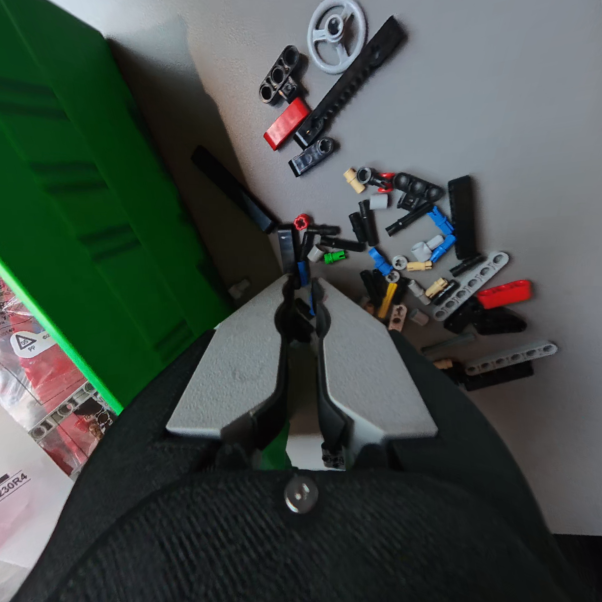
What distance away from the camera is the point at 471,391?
0.179m

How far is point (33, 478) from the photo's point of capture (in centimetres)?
13.5

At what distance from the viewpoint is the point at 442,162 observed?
4.95 inches

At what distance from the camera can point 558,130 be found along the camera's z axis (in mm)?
112

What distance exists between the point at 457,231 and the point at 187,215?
5.75 inches

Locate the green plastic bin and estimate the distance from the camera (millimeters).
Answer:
(68, 176), 94 millimeters

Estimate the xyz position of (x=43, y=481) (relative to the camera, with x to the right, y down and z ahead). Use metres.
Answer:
(-0.128, 0.090, 0.136)

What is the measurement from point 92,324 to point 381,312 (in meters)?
0.137

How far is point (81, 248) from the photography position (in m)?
0.092

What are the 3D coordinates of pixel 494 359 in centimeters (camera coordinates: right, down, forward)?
(11.6, 3.5, 16.1)

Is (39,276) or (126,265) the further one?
(126,265)

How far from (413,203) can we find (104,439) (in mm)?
144

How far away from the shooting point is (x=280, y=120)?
4.93 inches

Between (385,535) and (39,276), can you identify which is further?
(39,276)

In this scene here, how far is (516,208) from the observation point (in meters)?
0.127

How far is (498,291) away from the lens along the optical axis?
0.460 feet

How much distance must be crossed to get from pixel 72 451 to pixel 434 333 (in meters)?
0.217

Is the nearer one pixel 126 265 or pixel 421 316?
pixel 126 265

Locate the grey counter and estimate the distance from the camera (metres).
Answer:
(506, 120), 0.114 metres
